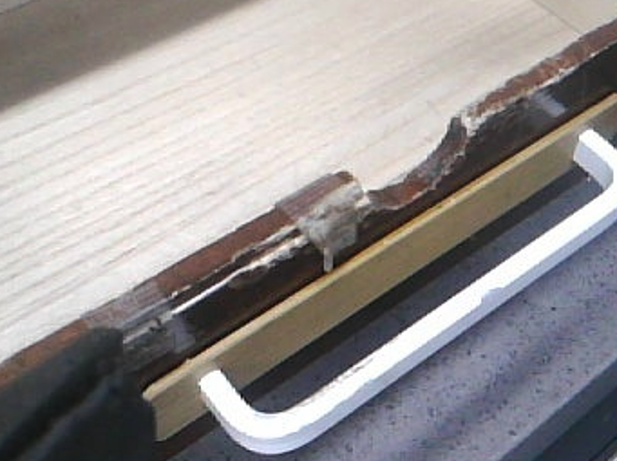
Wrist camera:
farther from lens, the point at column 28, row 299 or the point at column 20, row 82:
point at column 20, row 82
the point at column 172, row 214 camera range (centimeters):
34.0
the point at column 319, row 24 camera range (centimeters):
40.5
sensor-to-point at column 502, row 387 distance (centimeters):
41.7
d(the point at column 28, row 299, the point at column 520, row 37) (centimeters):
23.2
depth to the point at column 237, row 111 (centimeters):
37.2
